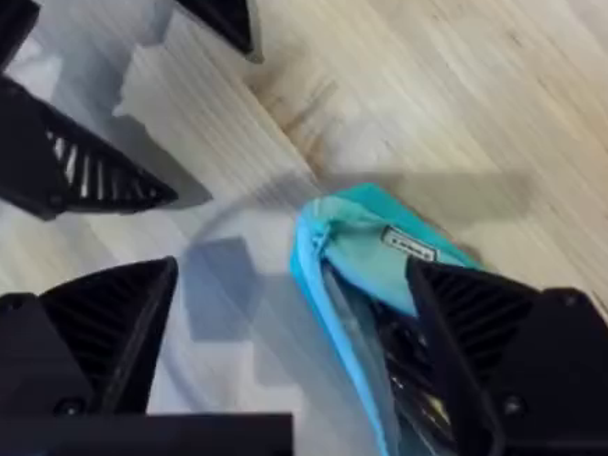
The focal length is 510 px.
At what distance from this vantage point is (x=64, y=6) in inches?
12.79

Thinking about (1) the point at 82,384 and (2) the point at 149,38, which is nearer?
(1) the point at 82,384

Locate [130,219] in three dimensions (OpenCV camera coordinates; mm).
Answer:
(-114, -6, 331)

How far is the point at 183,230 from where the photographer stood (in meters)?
0.330

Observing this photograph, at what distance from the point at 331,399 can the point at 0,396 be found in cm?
25.1

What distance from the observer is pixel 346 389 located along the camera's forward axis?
33.1cm

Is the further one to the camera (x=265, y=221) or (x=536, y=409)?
(x=265, y=221)

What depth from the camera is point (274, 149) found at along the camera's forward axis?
325 mm

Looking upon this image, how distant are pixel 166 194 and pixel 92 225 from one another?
0.348 ft

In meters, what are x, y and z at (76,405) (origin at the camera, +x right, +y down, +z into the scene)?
(-0.048, 0.038, 0.107)

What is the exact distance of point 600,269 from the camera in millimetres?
321

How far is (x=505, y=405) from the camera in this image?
0.363ft

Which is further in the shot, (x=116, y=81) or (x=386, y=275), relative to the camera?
(x=116, y=81)

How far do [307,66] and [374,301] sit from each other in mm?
157

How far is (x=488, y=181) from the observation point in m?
0.321

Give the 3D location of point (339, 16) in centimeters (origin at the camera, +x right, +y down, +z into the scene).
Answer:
(2.2, -13.3, 31.9)

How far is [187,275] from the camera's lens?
331 millimetres

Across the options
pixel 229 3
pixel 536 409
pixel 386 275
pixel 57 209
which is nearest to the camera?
pixel 536 409

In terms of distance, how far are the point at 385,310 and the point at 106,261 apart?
184 mm

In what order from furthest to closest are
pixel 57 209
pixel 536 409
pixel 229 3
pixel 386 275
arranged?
pixel 229 3 → pixel 386 275 → pixel 57 209 → pixel 536 409

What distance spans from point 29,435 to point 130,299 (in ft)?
0.202

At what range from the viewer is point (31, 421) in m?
0.097

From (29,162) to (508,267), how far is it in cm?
27.2
